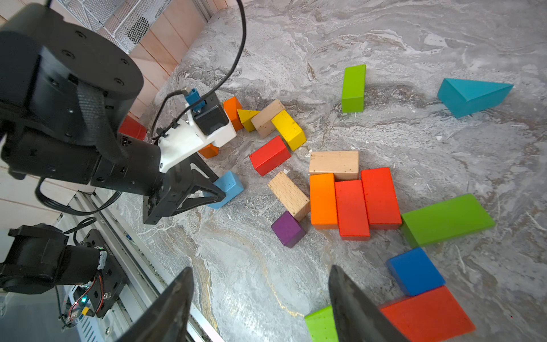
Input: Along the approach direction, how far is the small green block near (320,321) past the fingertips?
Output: 4cm
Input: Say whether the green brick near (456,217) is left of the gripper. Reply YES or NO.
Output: NO
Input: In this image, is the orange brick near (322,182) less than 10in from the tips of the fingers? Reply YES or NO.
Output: YES
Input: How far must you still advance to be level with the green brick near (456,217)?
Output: 8cm
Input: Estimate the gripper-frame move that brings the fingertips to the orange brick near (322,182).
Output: right: 7cm, then down: 3cm, then forward: 15cm
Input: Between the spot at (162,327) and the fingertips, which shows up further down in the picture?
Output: the spot at (162,327)
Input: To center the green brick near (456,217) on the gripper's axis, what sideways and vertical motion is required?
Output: right: 18cm, then down: 3cm
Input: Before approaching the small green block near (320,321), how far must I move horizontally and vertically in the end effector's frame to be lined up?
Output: right: 6cm, then down: 12cm
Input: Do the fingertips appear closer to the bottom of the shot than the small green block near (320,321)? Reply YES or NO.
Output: NO
